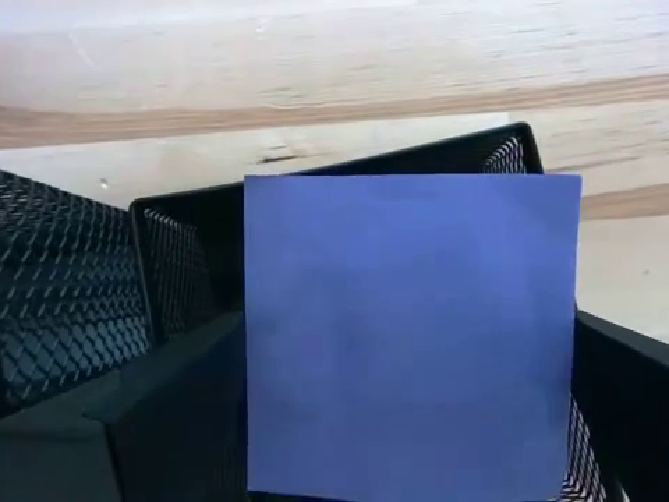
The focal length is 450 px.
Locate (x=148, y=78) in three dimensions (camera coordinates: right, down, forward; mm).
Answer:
(-69, -64, 175)

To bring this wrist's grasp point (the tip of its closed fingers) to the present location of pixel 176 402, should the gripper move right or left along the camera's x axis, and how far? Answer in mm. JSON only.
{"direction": "left", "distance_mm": 44}

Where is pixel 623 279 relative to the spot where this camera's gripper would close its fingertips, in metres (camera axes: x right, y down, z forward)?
(0.090, -0.009, 0.052)

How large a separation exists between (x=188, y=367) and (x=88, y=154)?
0.128m

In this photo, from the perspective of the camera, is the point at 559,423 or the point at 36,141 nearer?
the point at 559,423

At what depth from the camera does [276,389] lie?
9.9cm

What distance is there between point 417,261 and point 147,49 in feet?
0.472

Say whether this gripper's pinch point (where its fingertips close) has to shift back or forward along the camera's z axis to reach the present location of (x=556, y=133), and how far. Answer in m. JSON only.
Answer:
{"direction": "forward", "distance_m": 0.060}

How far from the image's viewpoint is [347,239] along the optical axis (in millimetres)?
95

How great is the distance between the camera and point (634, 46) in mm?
171

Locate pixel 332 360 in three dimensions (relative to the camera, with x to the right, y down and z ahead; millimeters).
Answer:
(0, 23, 97)

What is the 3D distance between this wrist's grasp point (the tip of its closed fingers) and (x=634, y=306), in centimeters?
10.7

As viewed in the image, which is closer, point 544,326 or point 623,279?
point 544,326

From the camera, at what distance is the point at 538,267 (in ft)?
0.293

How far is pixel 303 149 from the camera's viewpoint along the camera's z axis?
17.0 centimetres

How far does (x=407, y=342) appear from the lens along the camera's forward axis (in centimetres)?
9.4

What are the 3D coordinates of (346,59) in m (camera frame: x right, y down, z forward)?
(0.005, -0.074, 0.174)

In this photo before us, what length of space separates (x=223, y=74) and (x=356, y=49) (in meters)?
0.051

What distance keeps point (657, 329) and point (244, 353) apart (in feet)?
0.497

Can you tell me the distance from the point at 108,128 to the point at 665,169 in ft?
0.698

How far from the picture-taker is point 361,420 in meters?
0.096

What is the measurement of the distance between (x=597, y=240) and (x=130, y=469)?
0.165 metres

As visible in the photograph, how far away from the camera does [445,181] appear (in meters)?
0.091

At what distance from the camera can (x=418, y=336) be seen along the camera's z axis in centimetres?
9.4

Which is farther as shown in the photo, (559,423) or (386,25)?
(386,25)
